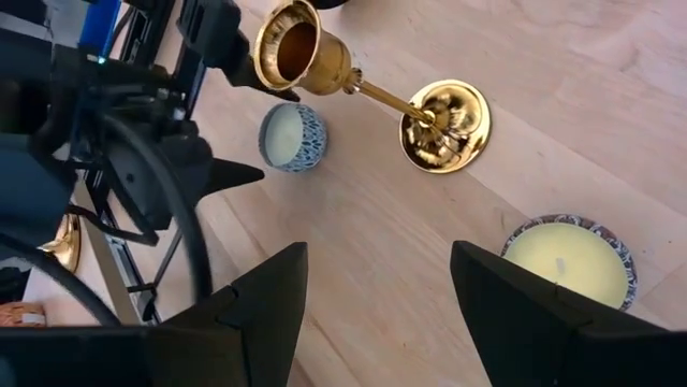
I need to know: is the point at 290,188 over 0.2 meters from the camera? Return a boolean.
true
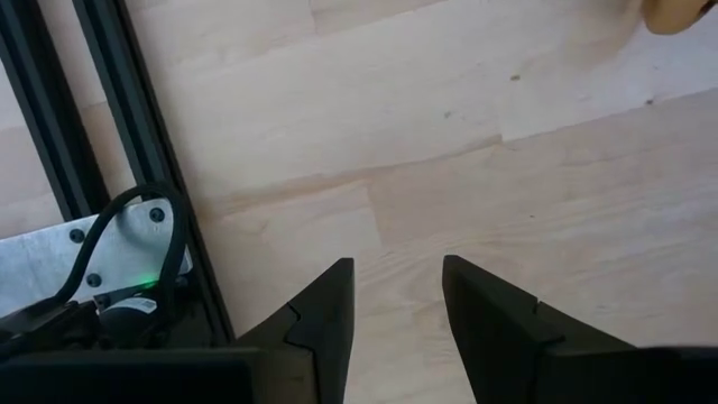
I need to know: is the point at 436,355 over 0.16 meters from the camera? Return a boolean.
true
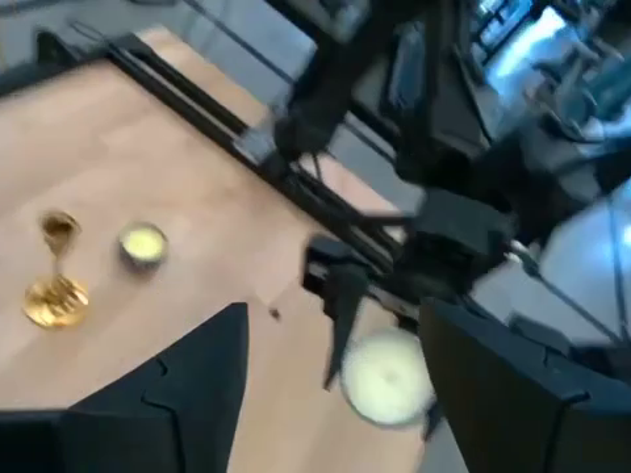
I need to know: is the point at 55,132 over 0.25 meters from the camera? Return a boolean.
true
